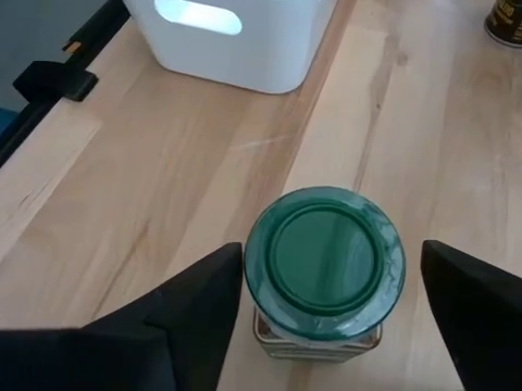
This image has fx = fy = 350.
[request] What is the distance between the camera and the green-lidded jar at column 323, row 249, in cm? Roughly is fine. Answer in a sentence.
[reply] The distance from the camera to the green-lidded jar at column 323, row 249 is 9 cm.
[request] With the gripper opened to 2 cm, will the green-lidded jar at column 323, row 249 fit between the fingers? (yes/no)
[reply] no
